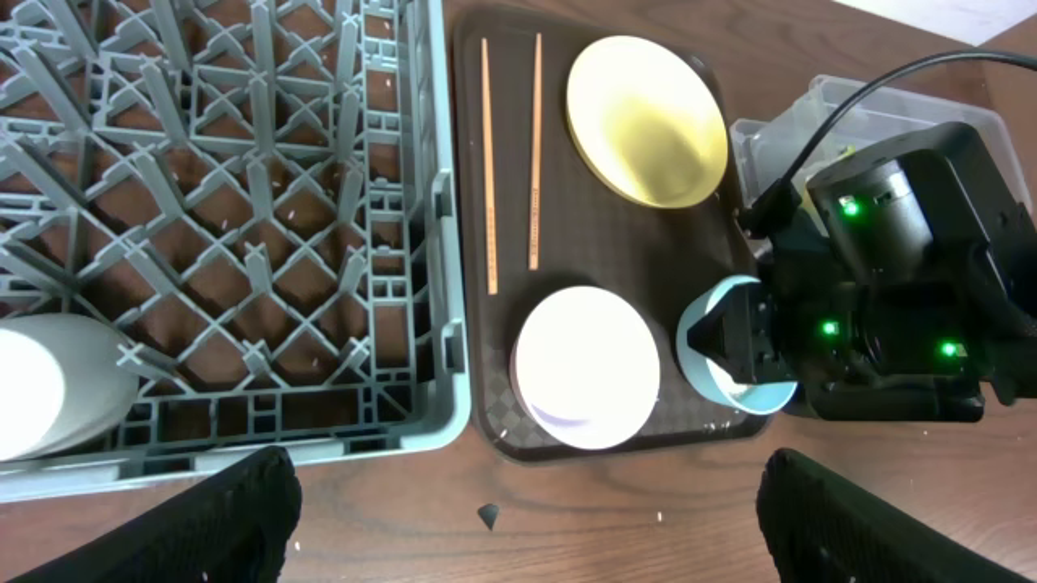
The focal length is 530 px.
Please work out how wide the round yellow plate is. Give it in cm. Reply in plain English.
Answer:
Probably around 18.6 centimeters.
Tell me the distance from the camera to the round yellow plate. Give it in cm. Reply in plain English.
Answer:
About 52.9 centimeters.
